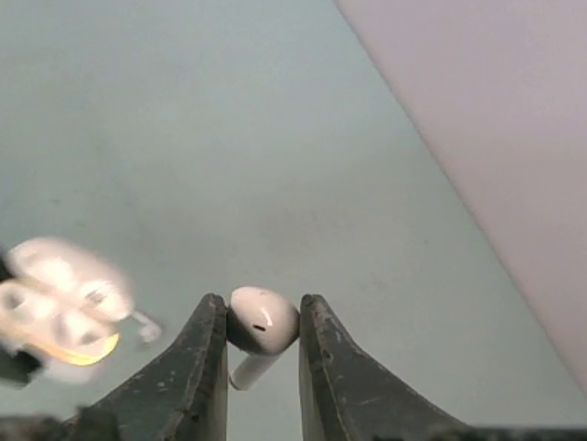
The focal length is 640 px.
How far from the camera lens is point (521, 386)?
2.209ft

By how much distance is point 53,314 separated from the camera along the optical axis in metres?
0.248

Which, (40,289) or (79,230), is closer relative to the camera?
(40,289)

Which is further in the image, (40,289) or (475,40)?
(475,40)

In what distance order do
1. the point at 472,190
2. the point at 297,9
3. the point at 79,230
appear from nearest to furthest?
the point at 79,230, the point at 472,190, the point at 297,9

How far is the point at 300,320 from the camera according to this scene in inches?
5.23

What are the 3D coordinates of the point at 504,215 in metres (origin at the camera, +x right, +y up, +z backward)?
(0.243, 0.006, -0.745)

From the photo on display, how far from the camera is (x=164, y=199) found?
60.8cm

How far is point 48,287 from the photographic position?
25.3 cm

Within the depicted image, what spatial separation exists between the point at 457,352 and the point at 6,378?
0.503 meters

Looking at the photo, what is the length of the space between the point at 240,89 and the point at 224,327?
620 mm

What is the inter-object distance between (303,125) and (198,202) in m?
0.177

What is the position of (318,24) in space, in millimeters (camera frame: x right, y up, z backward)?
(32, 255, -835)

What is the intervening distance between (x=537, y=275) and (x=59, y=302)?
60.6cm

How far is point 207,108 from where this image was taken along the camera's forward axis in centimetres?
68.7

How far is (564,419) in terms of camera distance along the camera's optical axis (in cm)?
67.7

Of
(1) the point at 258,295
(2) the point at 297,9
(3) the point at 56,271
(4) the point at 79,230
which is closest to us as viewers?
(1) the point at 258,295

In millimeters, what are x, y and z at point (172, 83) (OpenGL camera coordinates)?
(-131, 147, -683)

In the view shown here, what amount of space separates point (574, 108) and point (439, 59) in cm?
17.7

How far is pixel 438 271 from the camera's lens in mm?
707

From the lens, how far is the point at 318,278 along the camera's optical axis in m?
0.636

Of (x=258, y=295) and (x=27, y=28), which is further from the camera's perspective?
(x=27, y=28)

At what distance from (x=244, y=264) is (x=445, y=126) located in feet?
1.073
